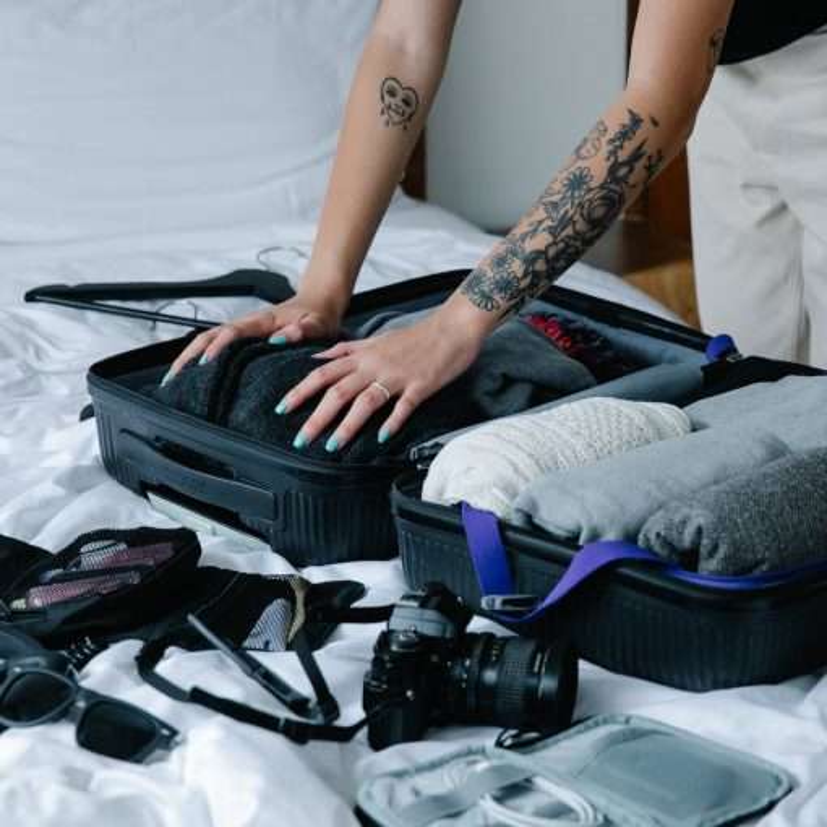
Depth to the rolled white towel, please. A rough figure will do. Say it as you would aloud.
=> one hundred ninety-one centimetres
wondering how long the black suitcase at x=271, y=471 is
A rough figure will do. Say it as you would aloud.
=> fifty-seven centimetres
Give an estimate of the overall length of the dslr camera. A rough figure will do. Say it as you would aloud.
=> sixteen centimetres
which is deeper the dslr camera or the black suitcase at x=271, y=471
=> the black suitcase
